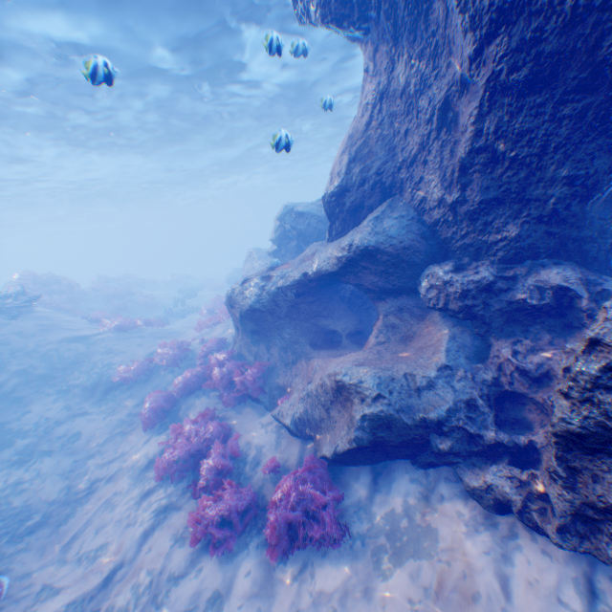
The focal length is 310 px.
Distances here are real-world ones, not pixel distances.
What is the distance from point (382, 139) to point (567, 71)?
12.6ft

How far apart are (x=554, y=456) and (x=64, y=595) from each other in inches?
330

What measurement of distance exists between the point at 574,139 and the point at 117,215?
65.2m

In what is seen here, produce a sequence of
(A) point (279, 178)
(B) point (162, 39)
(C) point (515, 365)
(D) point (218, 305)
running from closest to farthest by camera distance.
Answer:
1. (C) point (515, 365)
2. (B) point (162, 39)
3. (D) point (218, 305)
4. (A) point (279, 178)

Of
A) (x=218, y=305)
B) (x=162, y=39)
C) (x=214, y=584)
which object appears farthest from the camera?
(x=218, y=305)

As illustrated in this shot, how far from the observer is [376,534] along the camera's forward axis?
202 inches

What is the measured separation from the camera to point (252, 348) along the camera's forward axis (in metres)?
10.2

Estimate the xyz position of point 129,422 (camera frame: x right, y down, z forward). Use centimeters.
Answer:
(-595, 392, 1032)

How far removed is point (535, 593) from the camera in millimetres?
3551

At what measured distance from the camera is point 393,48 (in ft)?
19.8

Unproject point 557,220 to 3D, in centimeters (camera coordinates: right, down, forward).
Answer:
(401, -137, 488)

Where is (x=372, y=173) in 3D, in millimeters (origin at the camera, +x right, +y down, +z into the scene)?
(1605, -3199, 7391)

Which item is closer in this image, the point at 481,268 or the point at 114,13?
the point at 481,268

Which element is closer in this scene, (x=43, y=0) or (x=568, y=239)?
(x=568, y=239)

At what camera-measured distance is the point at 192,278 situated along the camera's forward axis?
41.0 metres

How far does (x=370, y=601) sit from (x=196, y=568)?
328 centimetres

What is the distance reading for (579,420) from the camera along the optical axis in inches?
122

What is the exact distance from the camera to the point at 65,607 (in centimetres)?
539

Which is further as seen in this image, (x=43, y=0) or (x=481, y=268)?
(x=43, y=0)

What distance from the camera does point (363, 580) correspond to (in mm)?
4547

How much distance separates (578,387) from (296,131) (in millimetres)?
29417

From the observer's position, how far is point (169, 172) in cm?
3331

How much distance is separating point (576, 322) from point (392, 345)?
326 cm
